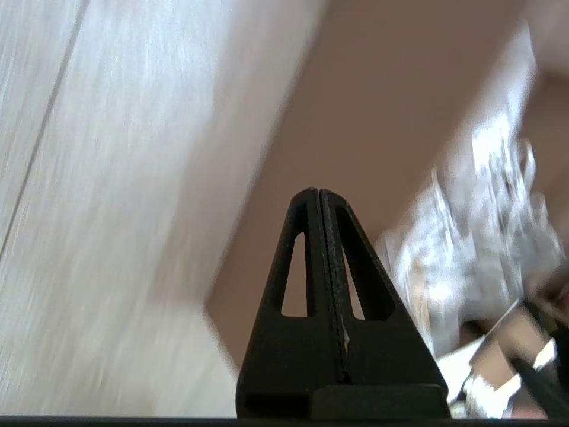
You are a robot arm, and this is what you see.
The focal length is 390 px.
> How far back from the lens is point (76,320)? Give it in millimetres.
261 millimetres
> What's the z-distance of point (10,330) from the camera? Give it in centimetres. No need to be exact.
24 centimetres
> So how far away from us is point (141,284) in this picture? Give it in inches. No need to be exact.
11 inches
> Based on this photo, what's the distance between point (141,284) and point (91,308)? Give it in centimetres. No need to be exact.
4 centimetres
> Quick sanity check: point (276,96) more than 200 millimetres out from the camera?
yes
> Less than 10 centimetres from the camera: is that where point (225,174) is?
no
